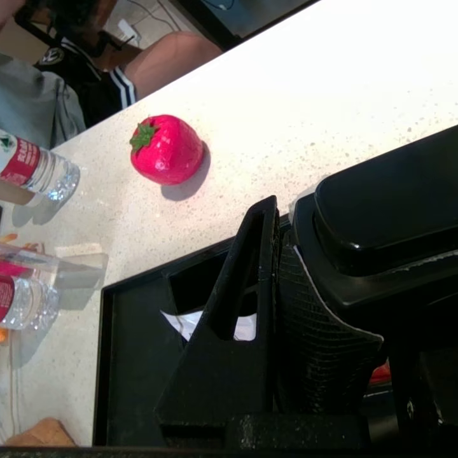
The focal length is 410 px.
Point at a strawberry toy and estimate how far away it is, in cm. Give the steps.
Pixel: (166, 150)
Opposite edges: (134, 130), (198, 170)
Span in pixels = sqrt((198 - 134)^2 + (170 - 130)^2) = 75 px
True span: about 8.1 cm
Distance from the camera = focal length * true span / span in pixels = 410 * 8.1 / 75 = 44.3 cm
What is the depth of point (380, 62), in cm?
37.9
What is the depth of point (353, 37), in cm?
40.3
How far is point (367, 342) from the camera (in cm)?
8.9
